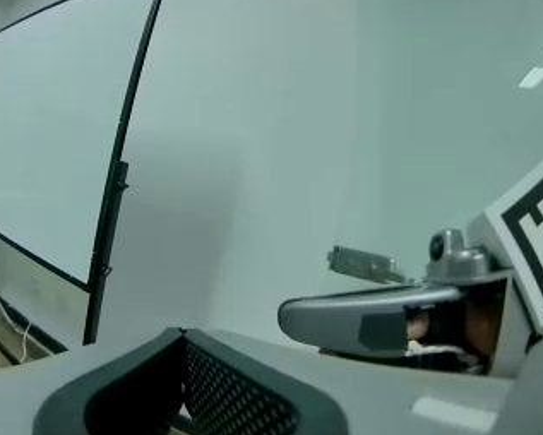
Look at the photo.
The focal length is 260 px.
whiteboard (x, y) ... (47, 132)
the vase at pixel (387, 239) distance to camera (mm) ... Can't see any vase.
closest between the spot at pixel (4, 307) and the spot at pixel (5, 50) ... spot at pixel (5, 50)
